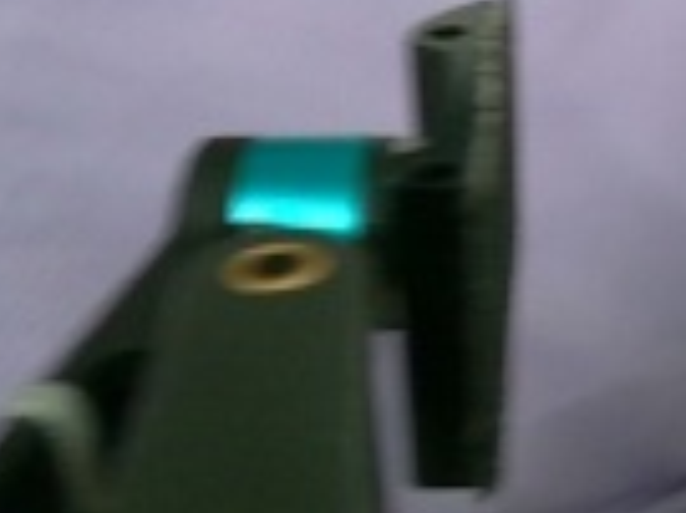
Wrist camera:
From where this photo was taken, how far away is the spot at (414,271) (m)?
0.088

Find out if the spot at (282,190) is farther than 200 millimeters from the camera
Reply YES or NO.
NO

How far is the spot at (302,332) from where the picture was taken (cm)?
7.2

